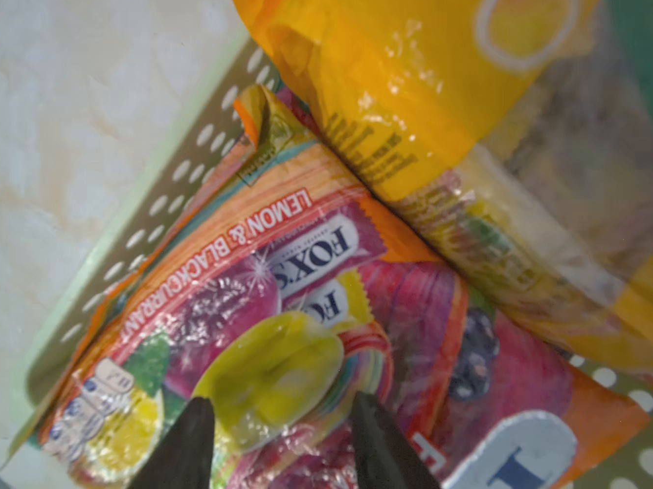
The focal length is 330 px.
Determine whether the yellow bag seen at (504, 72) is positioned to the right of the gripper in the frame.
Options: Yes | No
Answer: Yes
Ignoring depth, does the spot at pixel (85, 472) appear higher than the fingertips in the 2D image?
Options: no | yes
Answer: no
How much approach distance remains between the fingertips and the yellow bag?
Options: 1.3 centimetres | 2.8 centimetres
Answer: 1.3 centimetres
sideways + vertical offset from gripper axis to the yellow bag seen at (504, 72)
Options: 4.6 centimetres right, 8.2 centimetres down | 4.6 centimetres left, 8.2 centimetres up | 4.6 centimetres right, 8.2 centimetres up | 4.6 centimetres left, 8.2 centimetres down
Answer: 4.6 centimetres right, 8.2 centimetres up
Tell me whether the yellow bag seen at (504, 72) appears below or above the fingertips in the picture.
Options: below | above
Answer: above
